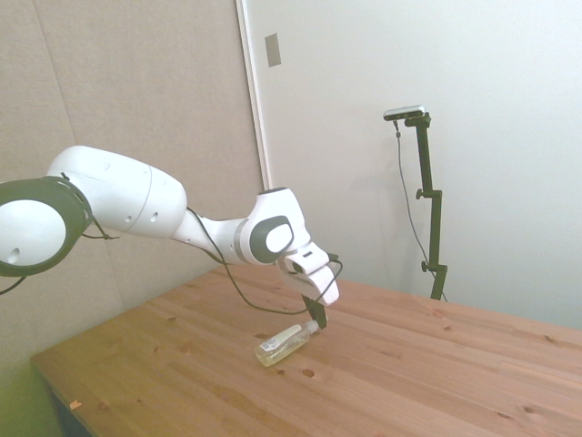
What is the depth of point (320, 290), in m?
0.721
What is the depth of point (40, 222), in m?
0.370
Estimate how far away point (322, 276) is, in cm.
72.6
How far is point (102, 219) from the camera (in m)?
0.485
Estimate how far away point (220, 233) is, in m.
0.730
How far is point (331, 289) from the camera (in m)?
0.731
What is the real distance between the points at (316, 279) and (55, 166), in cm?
47.8
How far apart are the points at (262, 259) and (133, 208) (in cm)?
25.9
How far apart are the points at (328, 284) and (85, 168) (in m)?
0.478
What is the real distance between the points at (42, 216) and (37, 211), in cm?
0.6
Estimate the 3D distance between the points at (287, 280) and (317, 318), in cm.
11.4
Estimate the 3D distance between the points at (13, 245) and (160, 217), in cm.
18.7
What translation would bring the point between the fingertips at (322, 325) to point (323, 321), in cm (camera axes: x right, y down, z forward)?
0.1, -1.3, -1.4
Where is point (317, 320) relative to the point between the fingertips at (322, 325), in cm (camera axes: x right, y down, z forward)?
-1.2, -1.6, -1.7
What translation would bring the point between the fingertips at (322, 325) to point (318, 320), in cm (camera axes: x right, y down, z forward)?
-1.0, -1.7, -2.2
